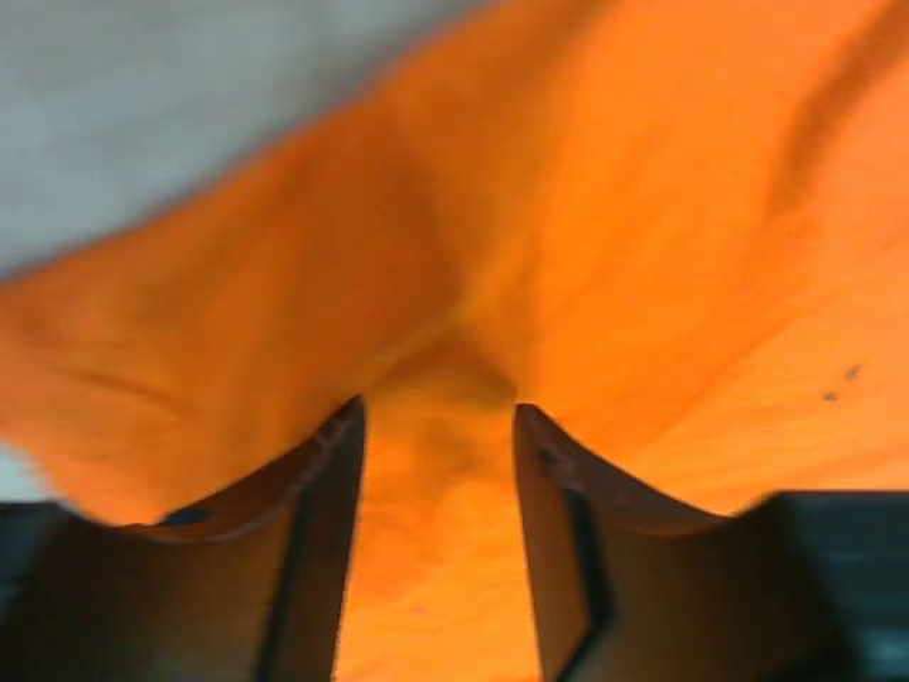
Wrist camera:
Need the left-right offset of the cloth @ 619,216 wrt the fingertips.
Maybe 0.044 metres right.
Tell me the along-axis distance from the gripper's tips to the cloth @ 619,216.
Estimated 0.031 metres.
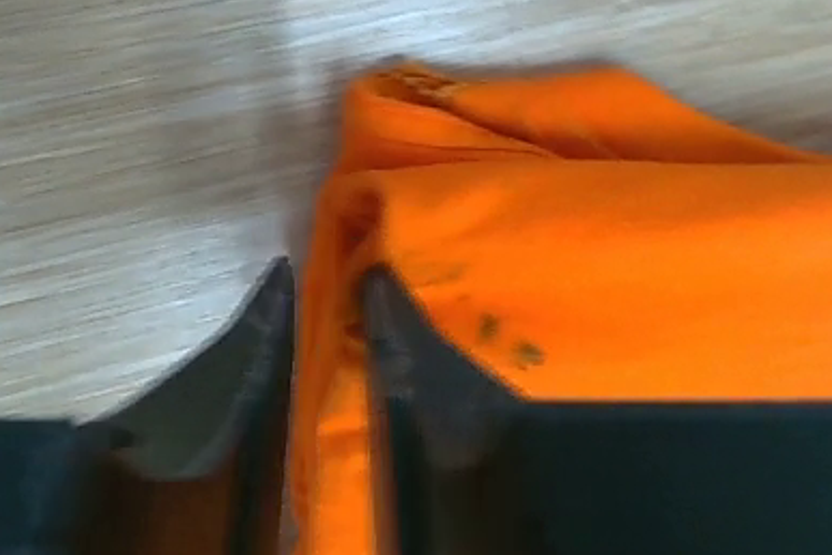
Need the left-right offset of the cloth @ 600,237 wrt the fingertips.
Maybe 0.054 metres right.
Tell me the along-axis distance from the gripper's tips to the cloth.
Estimated 0.018 metres.
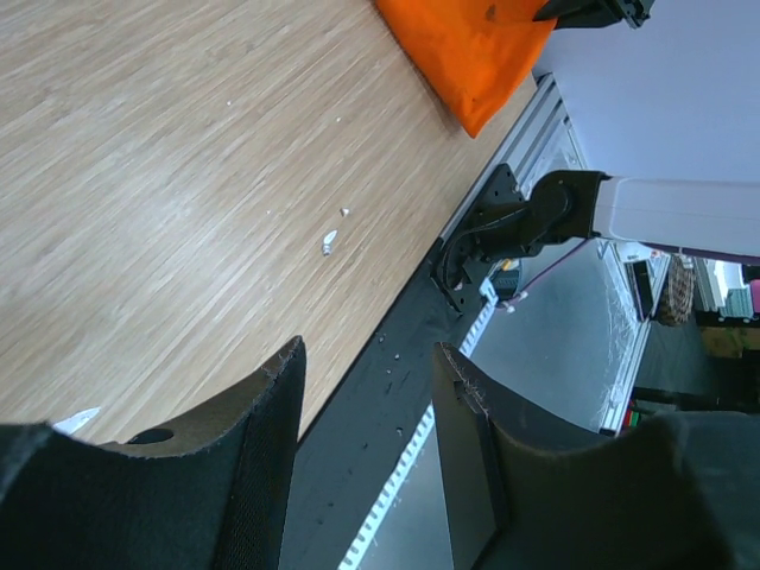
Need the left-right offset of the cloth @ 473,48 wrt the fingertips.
Maybe 0.102 metres right.
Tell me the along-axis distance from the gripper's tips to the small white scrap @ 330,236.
Estimated 0.209 metres.
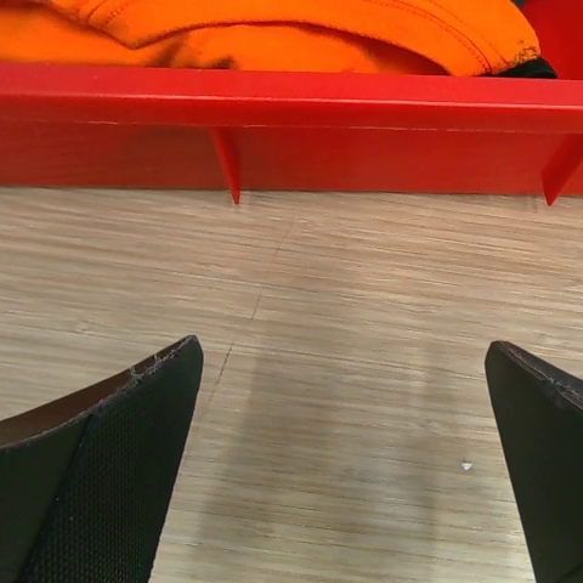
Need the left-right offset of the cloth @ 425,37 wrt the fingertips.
Maybe 0.032 metres right.
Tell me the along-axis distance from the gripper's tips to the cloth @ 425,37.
Estimated 0.128 metres.
